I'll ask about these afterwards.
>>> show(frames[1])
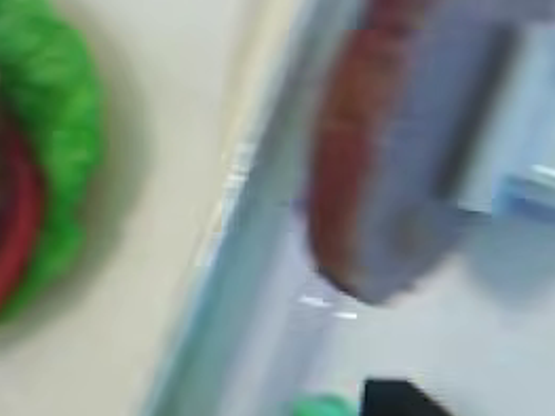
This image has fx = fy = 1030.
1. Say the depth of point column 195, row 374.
11.7 in
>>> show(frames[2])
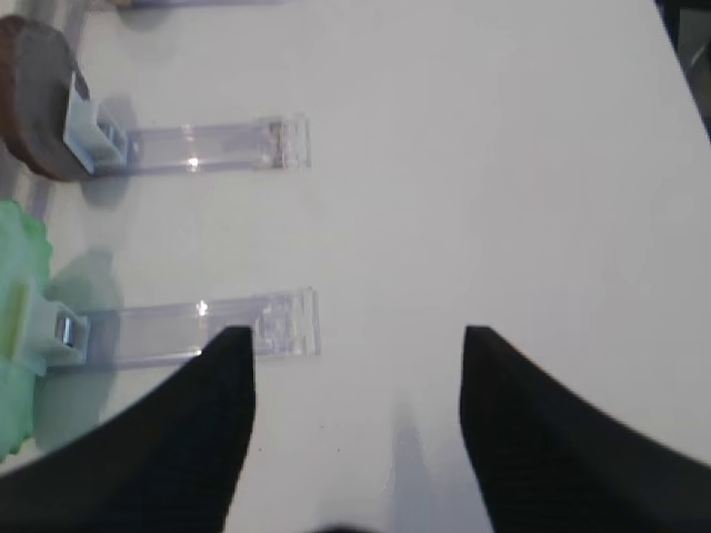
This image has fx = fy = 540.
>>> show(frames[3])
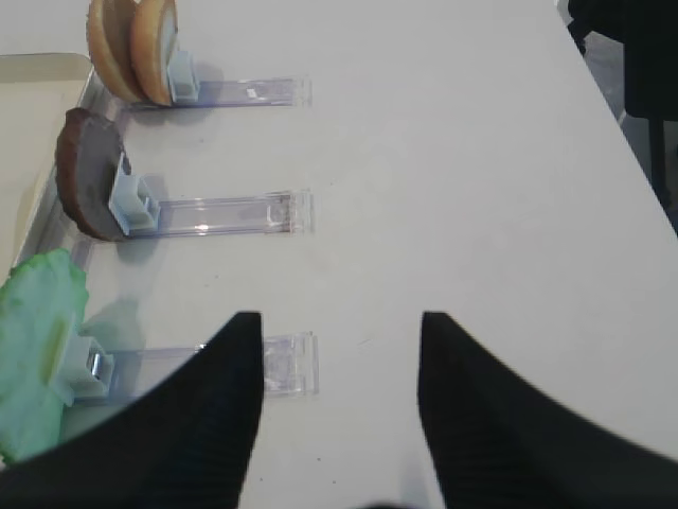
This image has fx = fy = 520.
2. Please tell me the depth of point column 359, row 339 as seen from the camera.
13.5 in
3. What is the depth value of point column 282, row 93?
19.5 in
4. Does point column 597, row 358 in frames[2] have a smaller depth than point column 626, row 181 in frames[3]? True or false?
true
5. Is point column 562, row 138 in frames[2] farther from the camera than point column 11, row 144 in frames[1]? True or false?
true
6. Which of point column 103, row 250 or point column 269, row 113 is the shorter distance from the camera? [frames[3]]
point column 103, row 250
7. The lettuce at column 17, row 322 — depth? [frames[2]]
10.5 in
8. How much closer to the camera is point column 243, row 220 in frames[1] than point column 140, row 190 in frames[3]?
3.7 in
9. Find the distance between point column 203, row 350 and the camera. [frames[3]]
3.8 in
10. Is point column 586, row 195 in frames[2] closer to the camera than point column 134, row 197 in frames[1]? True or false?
false
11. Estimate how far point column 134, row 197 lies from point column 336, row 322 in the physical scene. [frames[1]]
2.9 in
